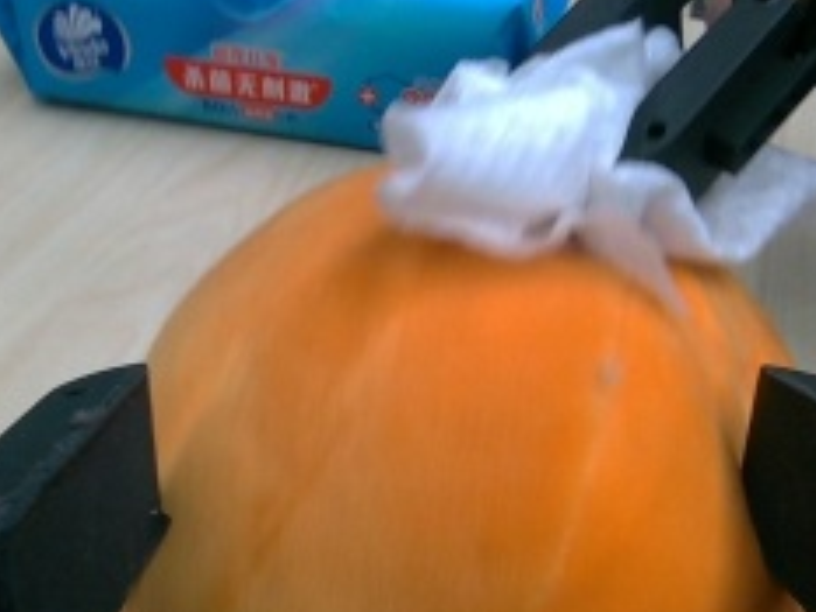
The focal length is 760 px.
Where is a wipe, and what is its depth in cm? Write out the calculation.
Position in the image: (513, 183)
Edge pixels: (583, 247), (638, 26)
Span in pixels = sqrt((638 - 583)^2 + (247 - 26)^2) = 228 px
Real span ≈ 3.3 cm
Distance from the camera = focal length * real span / span in pixels = 760 * 3.3 / 228 = 11.0 cm
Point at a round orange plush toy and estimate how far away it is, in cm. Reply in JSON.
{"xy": [457, 592], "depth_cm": 8.9}
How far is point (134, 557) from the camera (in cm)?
8.8
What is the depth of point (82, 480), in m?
0.07
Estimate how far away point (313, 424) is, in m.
0.10
